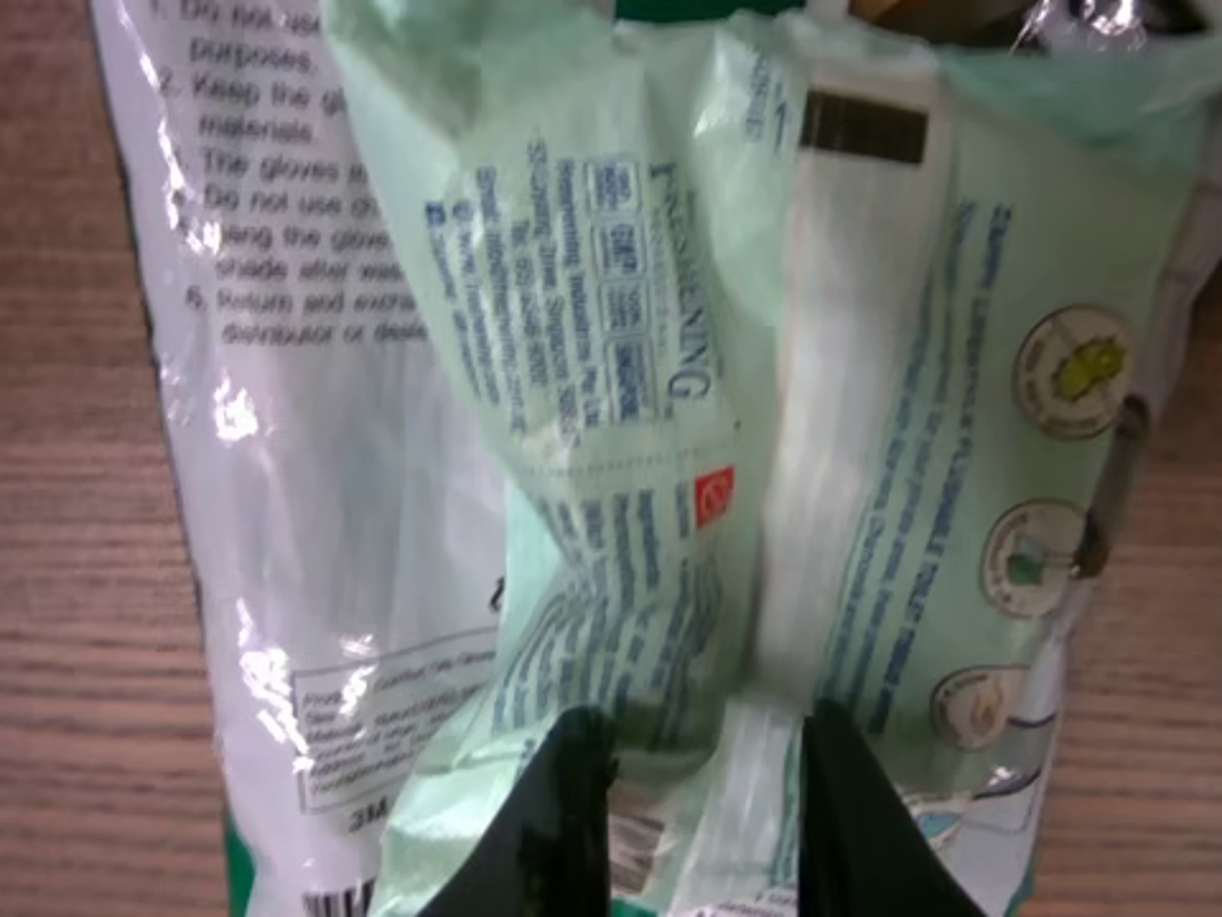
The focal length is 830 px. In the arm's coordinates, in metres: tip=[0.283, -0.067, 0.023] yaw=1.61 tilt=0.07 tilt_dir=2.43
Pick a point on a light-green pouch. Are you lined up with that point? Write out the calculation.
Light-green pouch: pixel (785, 238)
Going straight down, the gripper lands at: (719, 741)
Offset right in the image ~ 0.006 m
Offset up in the image ~ 0.058 m
Image right, in the arm's axes = (cos(yaw), sin(yaw)) = (cos(1.61), sin(1.61)) = (-0.039, 0.999)
Image up, in the arm's axes = (-sin(yaw), cos(yaw)) = (-0.999, -0.039)
Move = offset right * image right + offset up * image up = 0.006 * (-0.039, 0.999) + 0.058 * (-0.999, -0.039) = (-0.058, 0.004) m
New position = tip + move = (0.283, -0.067) + (-0.058, 0.004) = (0.225, -0.063) m
Distance to move = sqrt((-0.058)**2 + 0.004**2) = 0.058 m
Lined up (within 0.02 m)? 0.058 >= 0.02, so no
